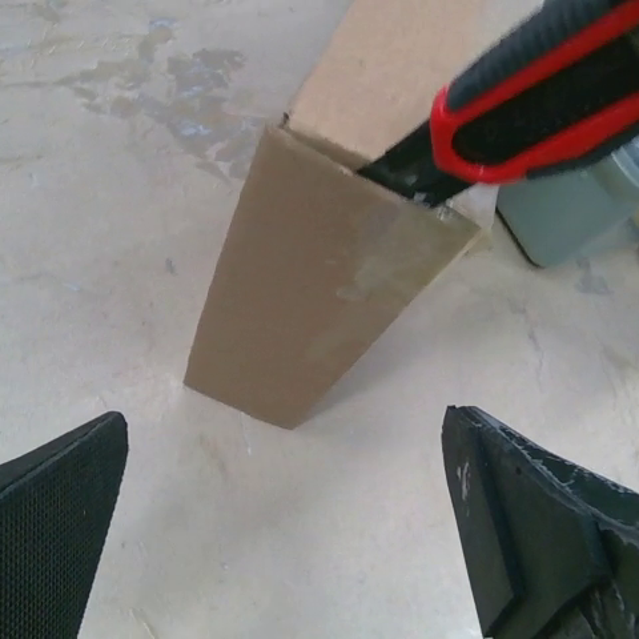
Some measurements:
> After the gripper moves 64 mm in its pointing direction, are the fingertips beyond the point level with the red-and-black utility knife at pixel (x=606, y=63)?
Yes
> Which lateral side of the red-and-black utility knife at pixel (x=606, y=63), as seen in the photo, are the fingertips on?
Left
